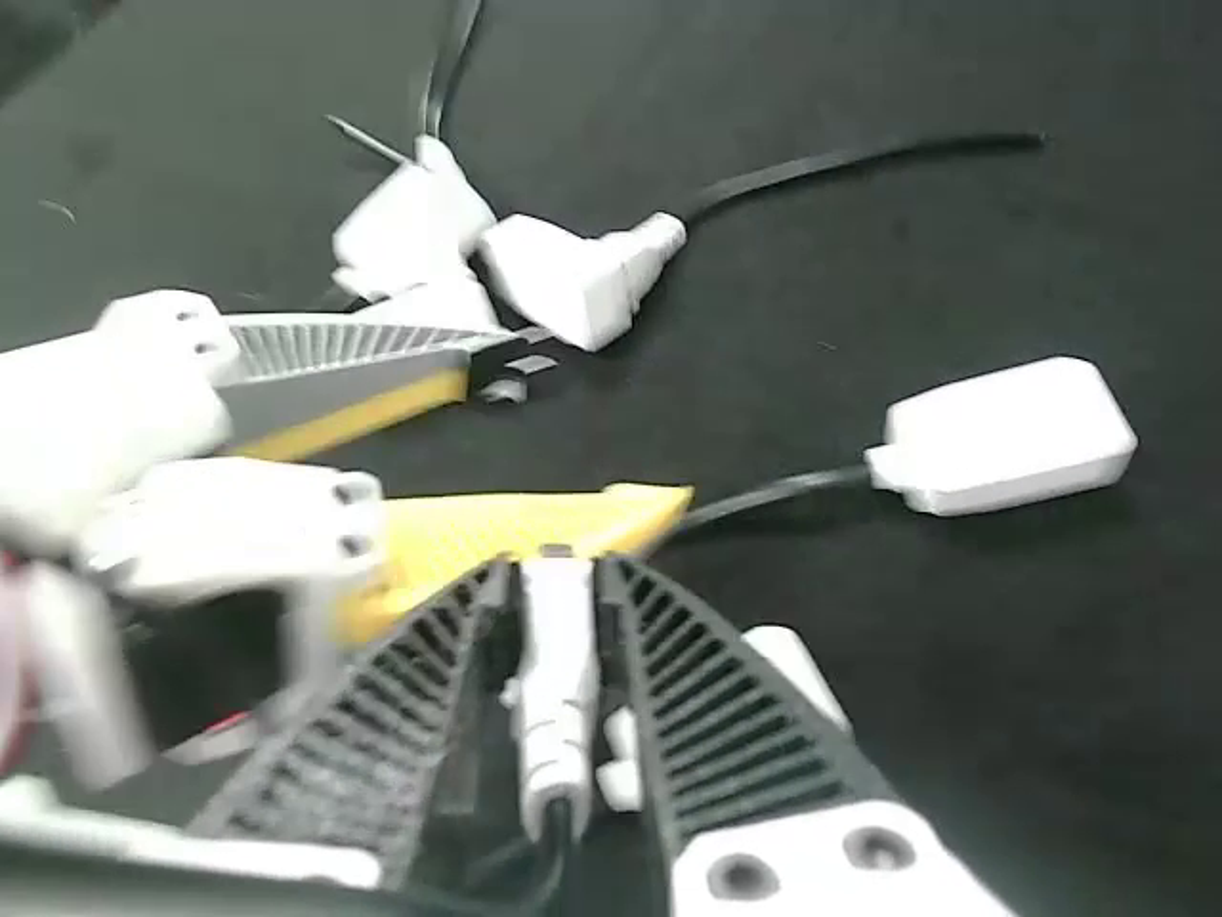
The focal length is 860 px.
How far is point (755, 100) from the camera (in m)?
0.320
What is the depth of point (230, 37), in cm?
44.4
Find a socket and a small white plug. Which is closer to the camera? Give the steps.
Socket: at (1012, 436), depth ≈ 21.9 cm
Small white plug: at (554, 700), depth ≈ 11.3 cm
Compare the depths: 11.3 < 21.9
Closer: small white plug
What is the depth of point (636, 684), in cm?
10.1
